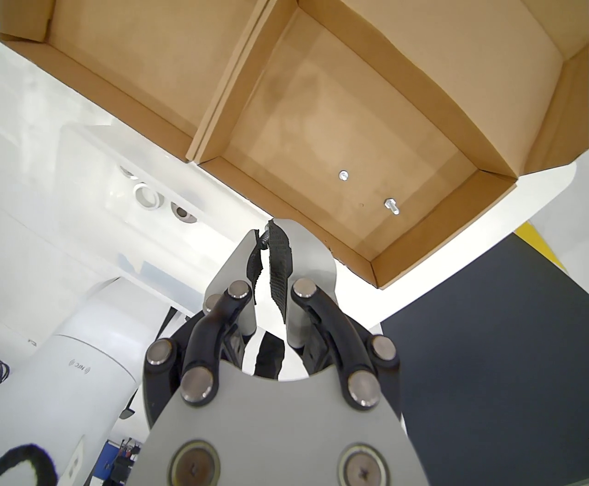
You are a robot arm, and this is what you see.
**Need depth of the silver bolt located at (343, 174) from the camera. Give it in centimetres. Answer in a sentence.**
The silver bolt located at (343, 174) is at a depth of 31 cm.

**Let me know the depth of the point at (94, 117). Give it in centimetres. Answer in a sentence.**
The z-distance from the camera to the point at (94, 117) is 33 cm.

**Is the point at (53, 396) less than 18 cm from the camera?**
no

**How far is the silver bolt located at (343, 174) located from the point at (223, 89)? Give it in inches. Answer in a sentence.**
A straight line from the silver bolt located at (343, 174) to the point at (223, 89) would be 7 in long.

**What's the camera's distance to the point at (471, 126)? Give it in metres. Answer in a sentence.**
In this image, the depth of the point at (471, 126) is roughly 0.21 m.

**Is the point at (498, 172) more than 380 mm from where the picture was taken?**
no

